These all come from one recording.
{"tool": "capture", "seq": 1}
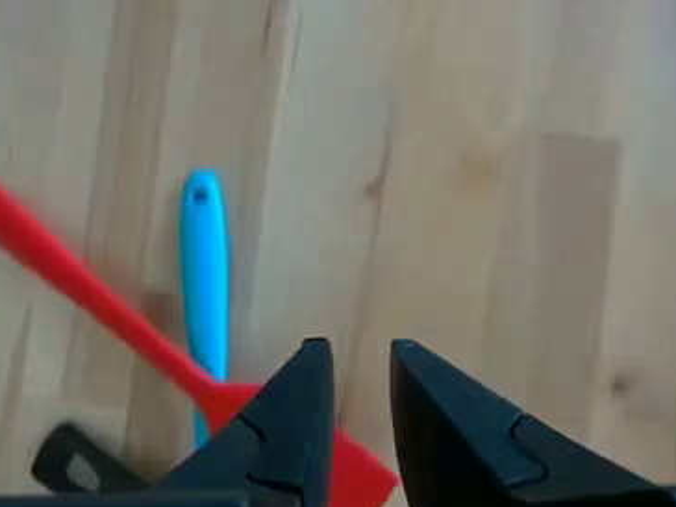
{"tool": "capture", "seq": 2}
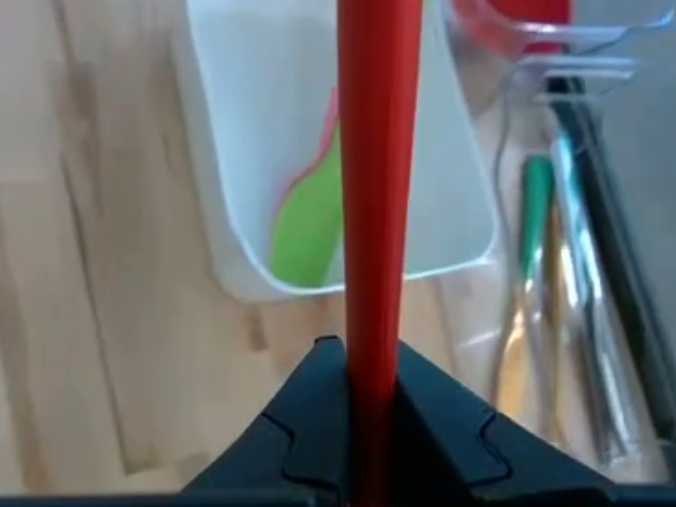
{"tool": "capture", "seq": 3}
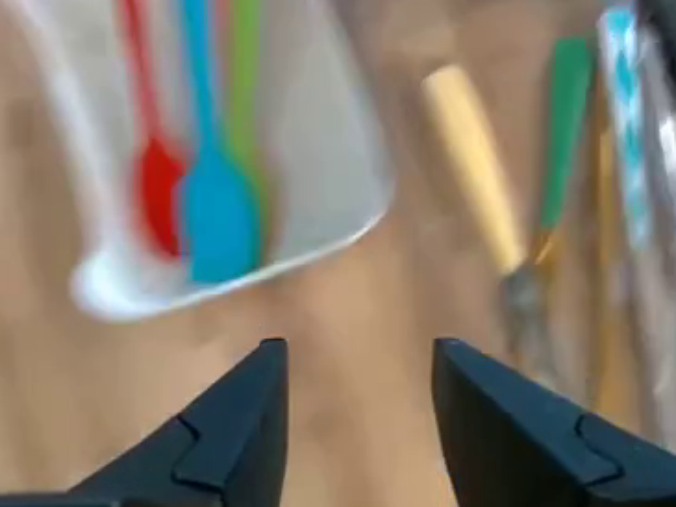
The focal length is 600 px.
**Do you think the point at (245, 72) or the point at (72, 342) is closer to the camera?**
point at (245, 72)

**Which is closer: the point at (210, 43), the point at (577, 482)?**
point at (577, 482)

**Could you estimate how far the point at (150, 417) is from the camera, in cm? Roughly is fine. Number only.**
32

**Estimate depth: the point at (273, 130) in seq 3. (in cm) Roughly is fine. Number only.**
33

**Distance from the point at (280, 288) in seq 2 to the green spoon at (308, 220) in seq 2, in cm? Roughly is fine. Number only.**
8

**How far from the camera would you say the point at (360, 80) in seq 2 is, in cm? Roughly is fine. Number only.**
7

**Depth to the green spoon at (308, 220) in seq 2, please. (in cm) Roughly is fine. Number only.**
33

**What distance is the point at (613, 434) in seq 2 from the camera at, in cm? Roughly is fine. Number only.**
42

